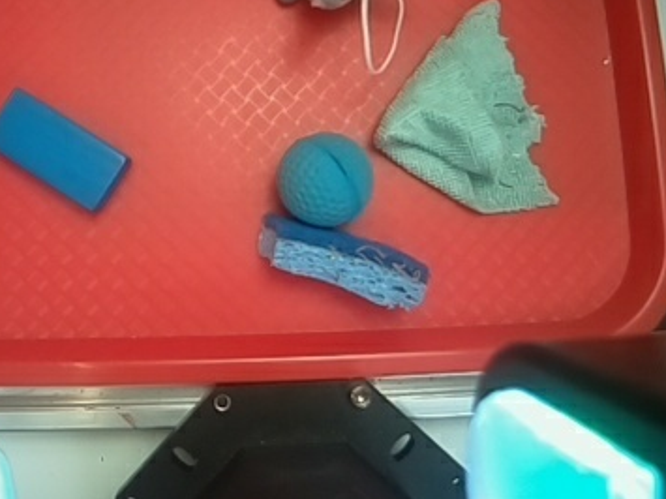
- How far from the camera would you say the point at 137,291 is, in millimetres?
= 272
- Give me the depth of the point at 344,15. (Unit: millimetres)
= 281
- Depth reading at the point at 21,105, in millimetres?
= 251
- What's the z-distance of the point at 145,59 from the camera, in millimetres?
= 269
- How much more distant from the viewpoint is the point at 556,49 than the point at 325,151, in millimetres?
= 46
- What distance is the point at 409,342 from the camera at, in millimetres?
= 283
